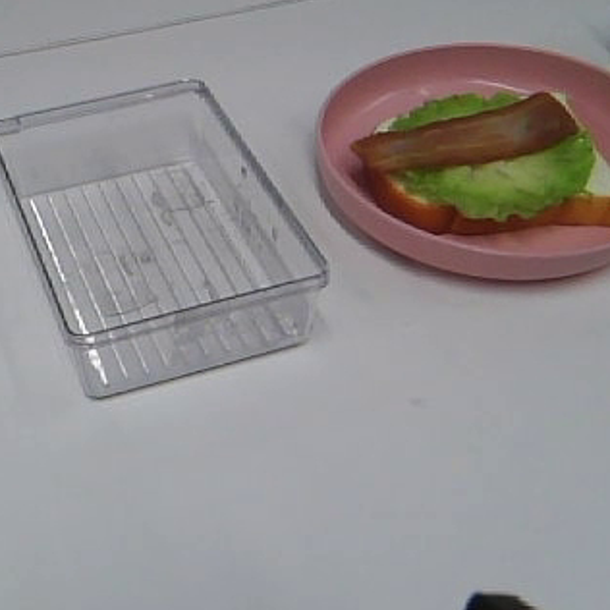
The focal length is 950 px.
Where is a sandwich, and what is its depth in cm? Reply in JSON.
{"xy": [468, 163], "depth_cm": 54.4}
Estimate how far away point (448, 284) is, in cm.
52.3
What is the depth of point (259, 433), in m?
0.457
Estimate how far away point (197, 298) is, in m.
0.520
